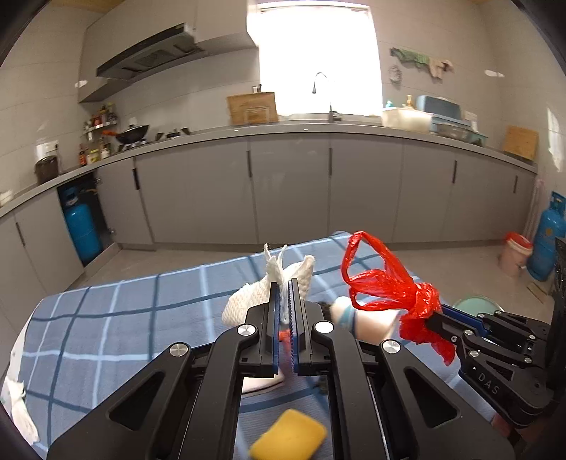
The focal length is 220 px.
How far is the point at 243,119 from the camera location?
139.9cm

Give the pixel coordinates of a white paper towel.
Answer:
[248,301]

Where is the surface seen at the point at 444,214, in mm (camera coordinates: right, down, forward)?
(1068, -118, 1132)

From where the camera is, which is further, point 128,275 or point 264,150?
point 128,275

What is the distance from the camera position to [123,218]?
1.354 meters

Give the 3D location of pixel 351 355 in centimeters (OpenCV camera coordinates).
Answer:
(2.4, 4.2, 6.3)

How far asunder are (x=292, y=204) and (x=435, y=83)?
5.428ft

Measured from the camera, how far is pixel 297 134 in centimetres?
103.5

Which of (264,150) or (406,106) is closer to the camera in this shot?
(264,150)

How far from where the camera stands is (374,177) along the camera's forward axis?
109.6cm

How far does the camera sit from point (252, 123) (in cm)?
140.3

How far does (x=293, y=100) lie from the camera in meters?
1.416

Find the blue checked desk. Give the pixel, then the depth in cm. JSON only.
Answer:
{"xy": [106, 318], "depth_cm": 29.0}

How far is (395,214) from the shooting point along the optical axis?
117.7cm

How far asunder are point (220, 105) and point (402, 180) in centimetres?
141.3

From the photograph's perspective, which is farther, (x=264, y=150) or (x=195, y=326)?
(x=264, y=150)

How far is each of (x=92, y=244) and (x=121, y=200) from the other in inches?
18.54

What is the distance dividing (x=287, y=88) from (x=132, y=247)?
174.0 centimetres

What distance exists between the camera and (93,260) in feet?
4.049
